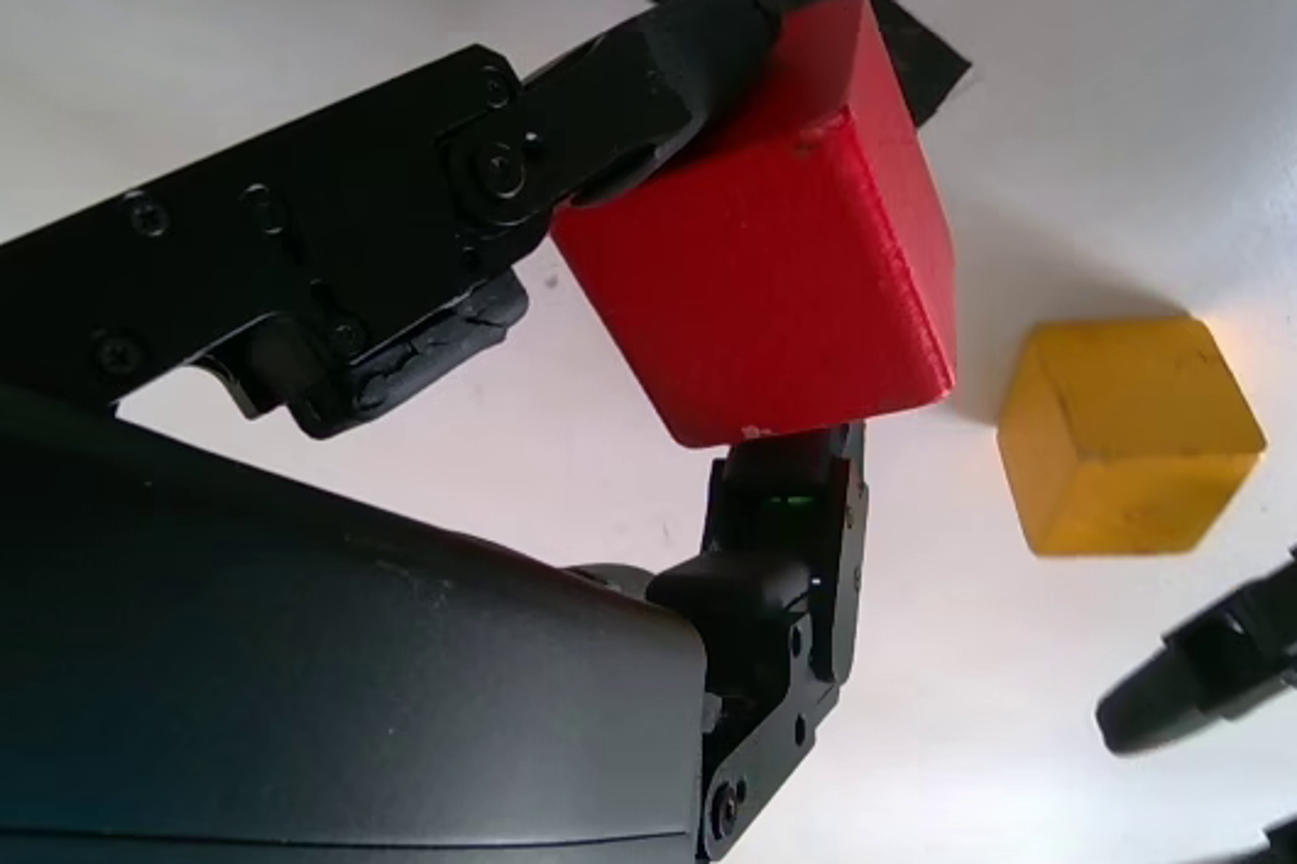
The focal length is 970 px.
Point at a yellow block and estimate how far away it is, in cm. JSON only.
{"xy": [1129, 439], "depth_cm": 23.7}
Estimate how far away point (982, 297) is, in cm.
25.7
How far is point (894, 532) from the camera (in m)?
0.343
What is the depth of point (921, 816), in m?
0.575
